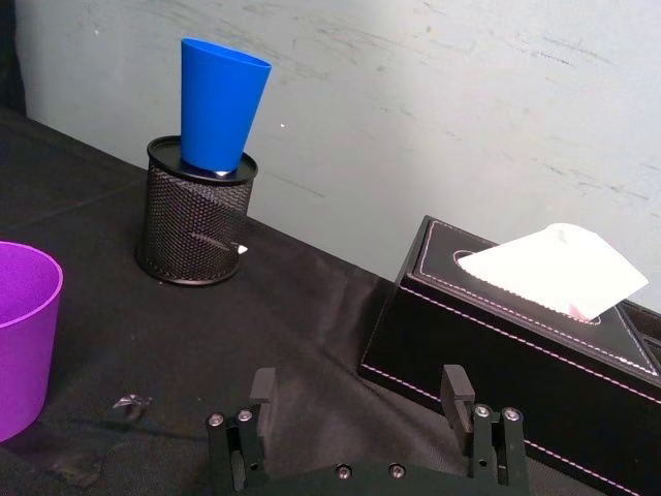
The point at 620,252 appears at a camera distance of 57.9 cm.
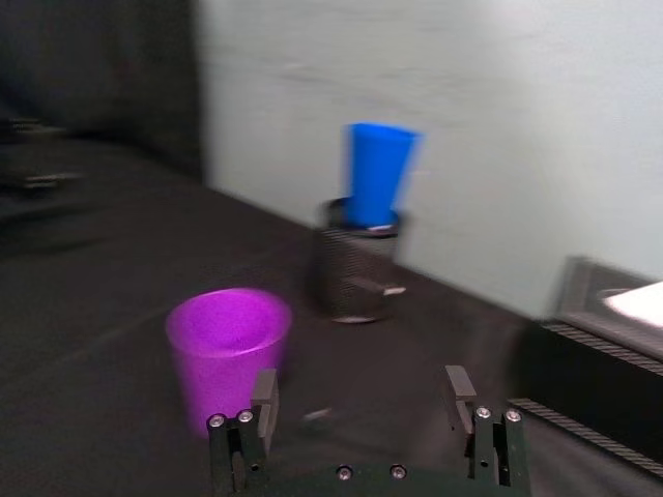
The point at 489,427 appears at a camera distance of 13.4 cm.
